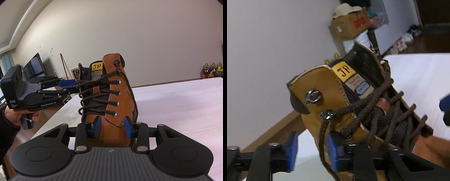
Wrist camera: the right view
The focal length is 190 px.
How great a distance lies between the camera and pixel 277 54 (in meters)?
1.766

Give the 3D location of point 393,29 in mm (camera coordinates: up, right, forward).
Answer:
(981, 911, 2880)

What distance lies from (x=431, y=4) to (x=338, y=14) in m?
2.660

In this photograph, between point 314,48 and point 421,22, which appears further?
point 421,22

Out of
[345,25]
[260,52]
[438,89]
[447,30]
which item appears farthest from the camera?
[447,30]

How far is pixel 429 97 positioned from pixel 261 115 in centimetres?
153.2

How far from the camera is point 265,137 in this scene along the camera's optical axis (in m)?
1.685

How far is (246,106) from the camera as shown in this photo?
60.33 inches

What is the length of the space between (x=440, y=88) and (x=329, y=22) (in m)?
2.064

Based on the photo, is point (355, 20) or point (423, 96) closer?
point (423, 96)

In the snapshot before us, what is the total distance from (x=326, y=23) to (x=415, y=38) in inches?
76.90

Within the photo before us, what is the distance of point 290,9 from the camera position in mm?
1865

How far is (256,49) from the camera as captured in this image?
158.3 centimetres

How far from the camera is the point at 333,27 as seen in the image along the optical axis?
7.702ft

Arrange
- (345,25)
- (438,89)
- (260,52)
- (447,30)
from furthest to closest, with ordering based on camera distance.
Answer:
(447,30) > (345,25) > (260,52) > (438,89)

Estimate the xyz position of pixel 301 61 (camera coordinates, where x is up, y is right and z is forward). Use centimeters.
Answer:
(30.7, -39.0, 200.2)

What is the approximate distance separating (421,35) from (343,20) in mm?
2009

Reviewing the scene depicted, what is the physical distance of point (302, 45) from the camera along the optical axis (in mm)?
2007

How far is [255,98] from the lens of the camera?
159.4cm

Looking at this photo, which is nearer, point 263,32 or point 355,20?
point 263,32

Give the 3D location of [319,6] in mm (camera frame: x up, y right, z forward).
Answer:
(1035, -206, 2178)

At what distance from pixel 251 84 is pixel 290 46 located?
58.6cm

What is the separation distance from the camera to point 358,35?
7.320 feet
